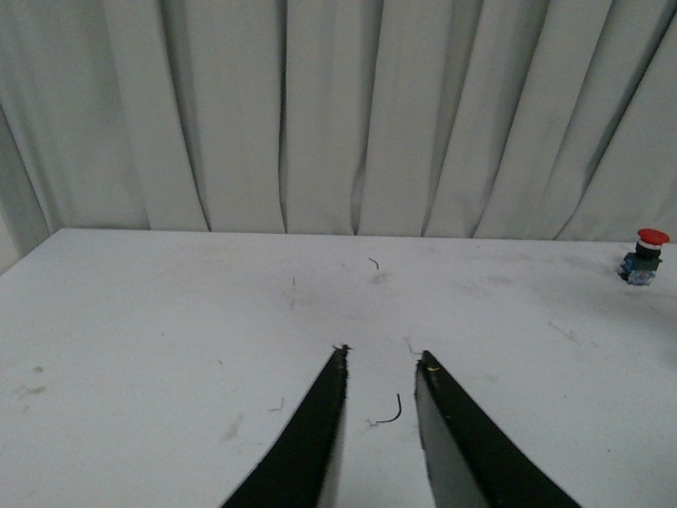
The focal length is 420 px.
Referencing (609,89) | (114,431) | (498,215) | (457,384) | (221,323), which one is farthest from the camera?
(498,215)

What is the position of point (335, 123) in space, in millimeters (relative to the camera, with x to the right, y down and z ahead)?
(-5, -187, 577)

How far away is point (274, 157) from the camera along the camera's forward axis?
1.990 feet

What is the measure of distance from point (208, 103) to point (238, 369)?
1.156 ft

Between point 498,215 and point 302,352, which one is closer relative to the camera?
point 302,352

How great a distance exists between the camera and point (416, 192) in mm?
645

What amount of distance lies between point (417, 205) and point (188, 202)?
356 millimetres

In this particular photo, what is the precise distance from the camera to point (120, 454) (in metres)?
0.351

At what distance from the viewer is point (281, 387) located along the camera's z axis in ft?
1.377

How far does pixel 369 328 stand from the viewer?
0.506 m

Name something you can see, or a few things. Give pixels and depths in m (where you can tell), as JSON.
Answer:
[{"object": "small black wire scrap", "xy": [399, 413]}, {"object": "white table", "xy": [160, 319], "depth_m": 0.508}]

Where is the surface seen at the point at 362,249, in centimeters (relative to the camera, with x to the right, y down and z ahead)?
(3.6, -1.7, 66.5)

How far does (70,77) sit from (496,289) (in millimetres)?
635

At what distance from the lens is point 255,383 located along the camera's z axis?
1.391 feet

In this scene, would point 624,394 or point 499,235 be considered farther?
point 499,235

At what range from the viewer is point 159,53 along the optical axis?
0.516 meters

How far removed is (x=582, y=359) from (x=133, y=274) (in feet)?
1.897

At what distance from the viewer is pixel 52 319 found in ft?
1.649
